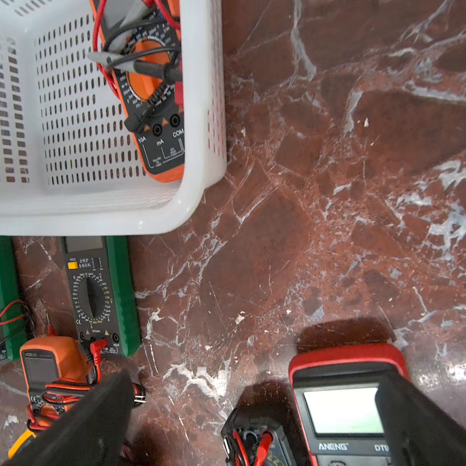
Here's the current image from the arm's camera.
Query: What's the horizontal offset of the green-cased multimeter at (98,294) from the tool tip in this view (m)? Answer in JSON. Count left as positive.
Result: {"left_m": 0.175}
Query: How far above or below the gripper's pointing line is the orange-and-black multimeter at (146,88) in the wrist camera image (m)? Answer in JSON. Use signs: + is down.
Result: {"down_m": -0.092}
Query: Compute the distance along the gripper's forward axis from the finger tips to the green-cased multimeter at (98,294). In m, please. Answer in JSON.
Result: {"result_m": 0.173}
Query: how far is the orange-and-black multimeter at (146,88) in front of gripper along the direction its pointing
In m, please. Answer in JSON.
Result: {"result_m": 0.178}
